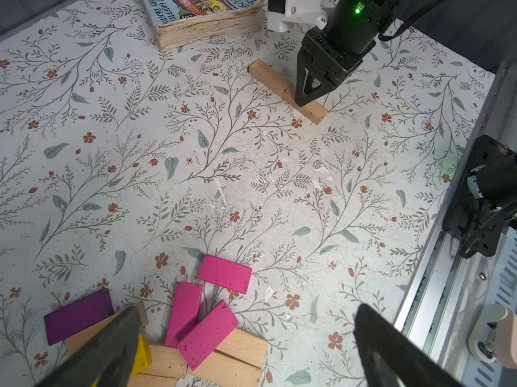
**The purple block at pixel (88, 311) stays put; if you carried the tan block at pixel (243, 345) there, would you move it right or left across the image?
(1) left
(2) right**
1

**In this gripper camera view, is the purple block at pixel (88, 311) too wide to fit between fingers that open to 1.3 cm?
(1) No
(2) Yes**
2

